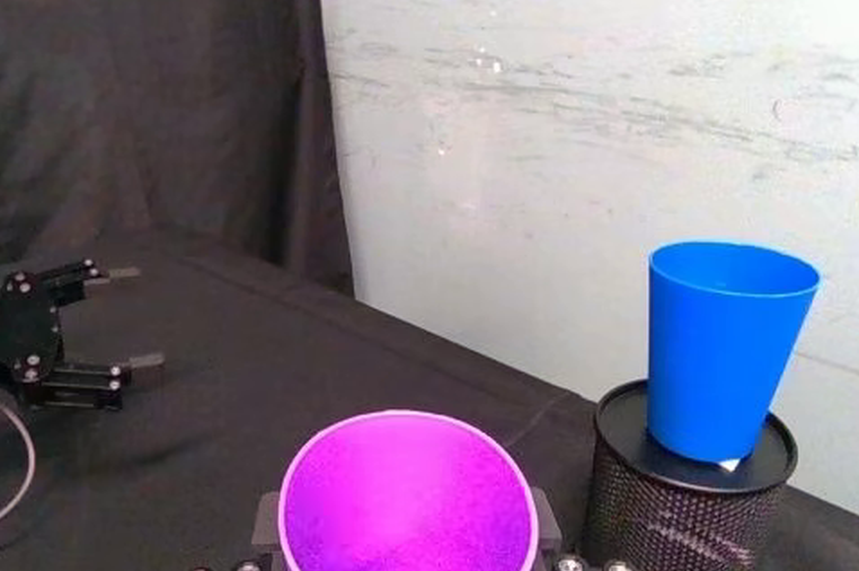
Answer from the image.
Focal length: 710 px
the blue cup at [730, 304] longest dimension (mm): 93
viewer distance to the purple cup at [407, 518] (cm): 17.1
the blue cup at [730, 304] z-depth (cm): 26.2
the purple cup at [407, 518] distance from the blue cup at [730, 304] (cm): 16.5
